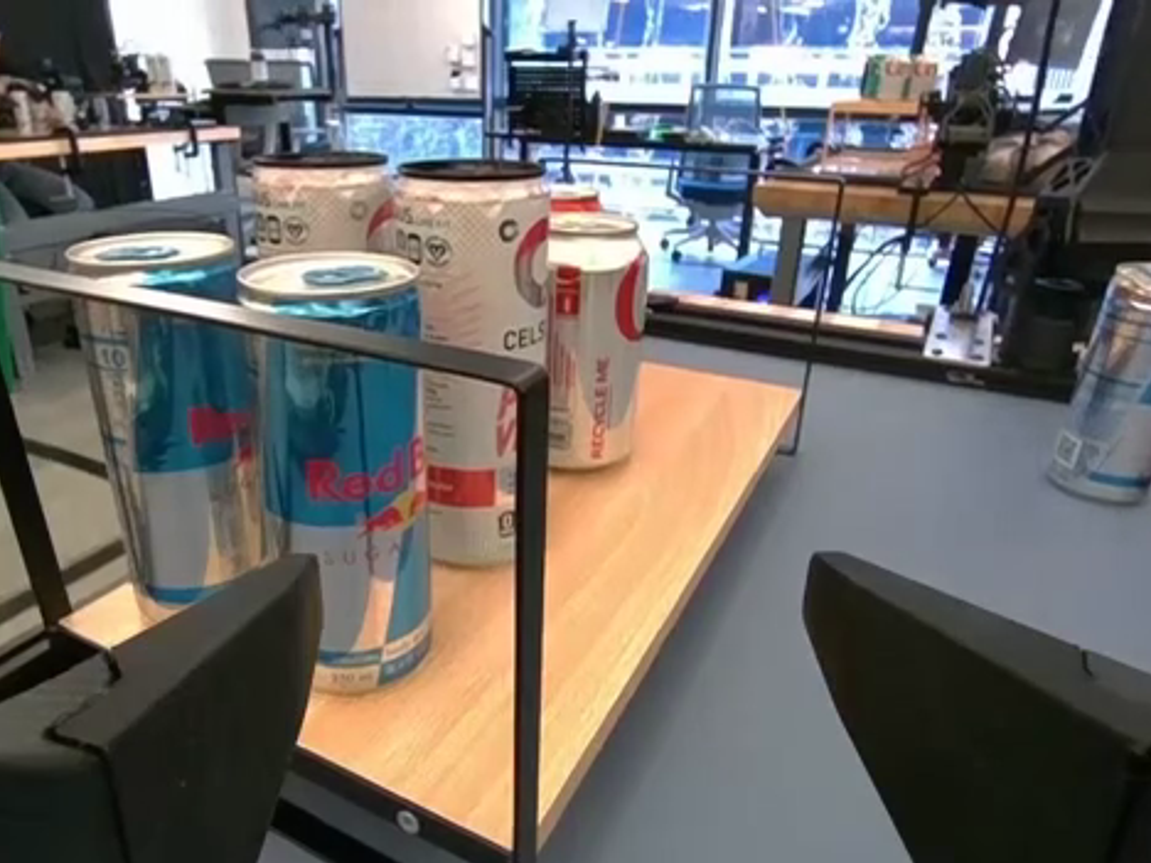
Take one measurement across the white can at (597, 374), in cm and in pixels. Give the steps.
Physical span ≈ 12.4 cm
Edges: (597, 215), (597, 465)
Span in pixels = 465 - 215 = 250 px
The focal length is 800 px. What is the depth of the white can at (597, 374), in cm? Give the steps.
Depth = focal length × physical span / span in pixels = 800 × 12.4 / 250 = 39.7 cm
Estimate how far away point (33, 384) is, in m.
3.099
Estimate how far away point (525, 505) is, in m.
0.161
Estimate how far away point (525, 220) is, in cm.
27.4
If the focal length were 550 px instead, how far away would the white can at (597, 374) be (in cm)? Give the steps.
Depth = focal length × physical span / span in pixels = 550 × 12.4 / 250 = 27.3 cm
